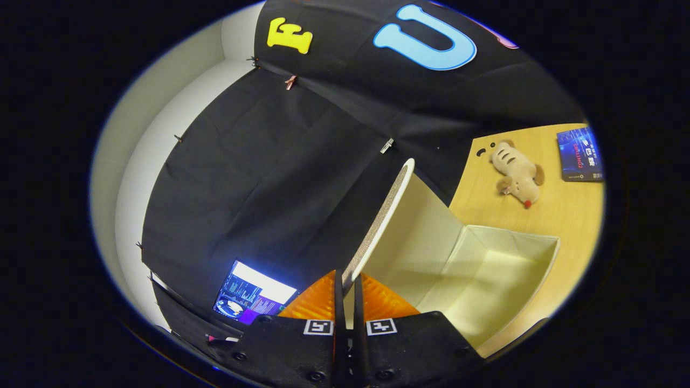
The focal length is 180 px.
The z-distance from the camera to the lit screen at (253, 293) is 64.4 centimetres.
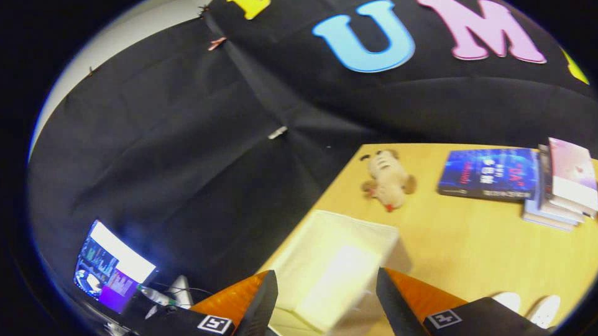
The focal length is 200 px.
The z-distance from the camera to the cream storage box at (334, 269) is 43.7 centimetres.
